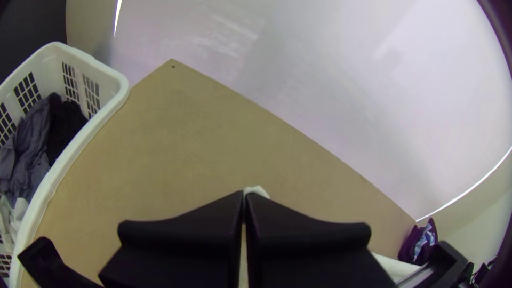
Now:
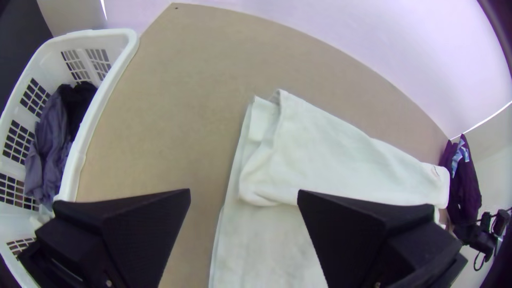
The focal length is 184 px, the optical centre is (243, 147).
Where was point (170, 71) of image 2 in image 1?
[149, 137]
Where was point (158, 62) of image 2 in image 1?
[141, 123]
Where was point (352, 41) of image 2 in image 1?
[332, 129]
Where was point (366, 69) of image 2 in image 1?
[340, 160]
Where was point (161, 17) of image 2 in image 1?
[157, 72]
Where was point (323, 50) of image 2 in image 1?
[300, 140]
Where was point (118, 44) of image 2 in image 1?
[111, 86]
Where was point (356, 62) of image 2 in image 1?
[331, 153]
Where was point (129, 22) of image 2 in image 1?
[131, 57]
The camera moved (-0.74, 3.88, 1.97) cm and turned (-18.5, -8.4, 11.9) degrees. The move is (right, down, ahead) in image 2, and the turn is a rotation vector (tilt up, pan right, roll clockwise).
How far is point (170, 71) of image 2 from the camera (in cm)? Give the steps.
Match in image 1: (149, 137)
Lens distortion: too large to triangulate
Estimated depth ≈ 23.7 cm
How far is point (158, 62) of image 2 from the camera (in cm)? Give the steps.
Match in image 1: (141, 123)
Lens distortion: too large to triangulate
Estimated depth ≈ 23.8 cm
